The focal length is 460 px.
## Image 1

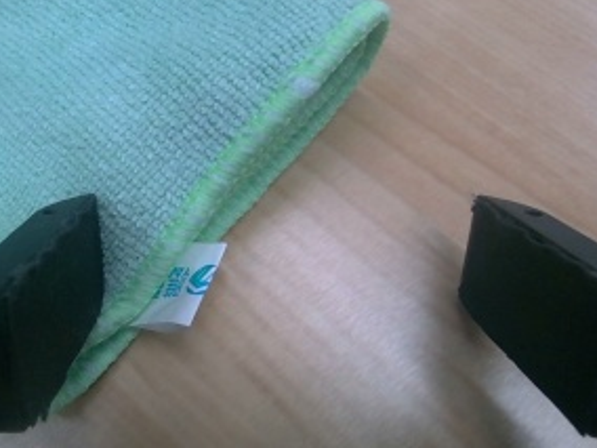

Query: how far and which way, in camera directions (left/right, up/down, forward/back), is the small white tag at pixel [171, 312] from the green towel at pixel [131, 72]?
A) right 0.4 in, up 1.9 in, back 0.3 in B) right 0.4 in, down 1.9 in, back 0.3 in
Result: B
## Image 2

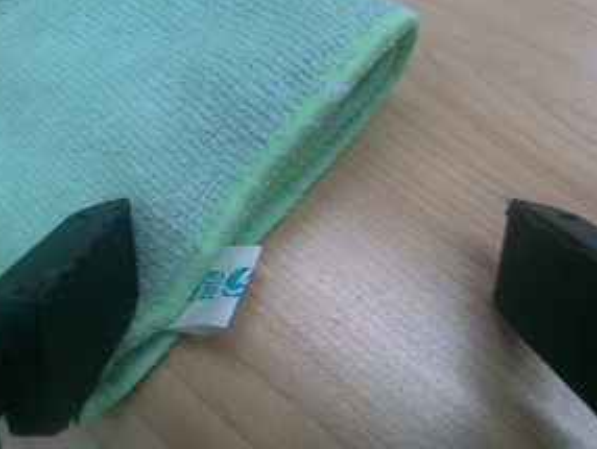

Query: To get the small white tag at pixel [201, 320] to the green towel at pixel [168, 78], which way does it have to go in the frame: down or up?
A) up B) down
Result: A
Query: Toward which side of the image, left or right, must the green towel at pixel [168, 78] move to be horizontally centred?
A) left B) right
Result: B
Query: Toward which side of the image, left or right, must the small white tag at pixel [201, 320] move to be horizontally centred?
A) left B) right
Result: B
